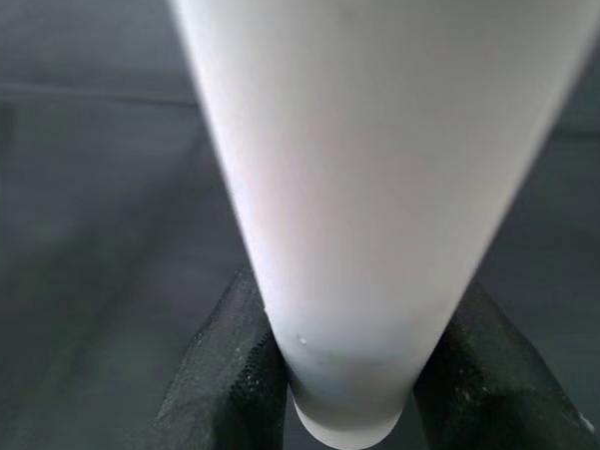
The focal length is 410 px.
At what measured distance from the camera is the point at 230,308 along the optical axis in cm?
7.0

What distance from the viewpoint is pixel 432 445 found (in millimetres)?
67

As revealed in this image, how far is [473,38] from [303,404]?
0.067 m

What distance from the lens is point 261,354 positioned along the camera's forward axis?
0.063 metres

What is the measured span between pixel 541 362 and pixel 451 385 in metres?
0.014

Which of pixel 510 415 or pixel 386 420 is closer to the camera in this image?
pixel 510 415

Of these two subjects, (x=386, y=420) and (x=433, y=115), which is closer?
(x=433, y=115)

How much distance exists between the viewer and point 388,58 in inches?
1.46

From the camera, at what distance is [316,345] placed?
0.062 metres

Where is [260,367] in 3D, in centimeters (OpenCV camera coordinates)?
(-0.6, 2.2, 6.2)

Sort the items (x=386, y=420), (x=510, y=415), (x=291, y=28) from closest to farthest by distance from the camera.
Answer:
(x=291, y=28) → (x=510, y=415) → (x=386, y=420)

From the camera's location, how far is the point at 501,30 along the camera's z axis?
0.038 meters

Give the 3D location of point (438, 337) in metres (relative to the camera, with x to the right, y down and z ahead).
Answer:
(0.022, 0.018, 0.065)

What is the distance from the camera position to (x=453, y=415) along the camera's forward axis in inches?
2.47

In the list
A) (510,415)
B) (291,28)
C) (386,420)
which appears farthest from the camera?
(386,420)

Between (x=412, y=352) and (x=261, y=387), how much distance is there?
24 mm

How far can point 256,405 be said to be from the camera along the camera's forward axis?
61 millimetres

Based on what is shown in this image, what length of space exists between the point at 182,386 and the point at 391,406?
0.127 feet

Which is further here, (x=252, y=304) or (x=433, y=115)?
(x=252, y=304)

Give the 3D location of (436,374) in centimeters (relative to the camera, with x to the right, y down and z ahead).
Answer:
(2.3, 2.5, 6.8)

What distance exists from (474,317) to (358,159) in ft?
0.125

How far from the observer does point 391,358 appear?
0.206ft
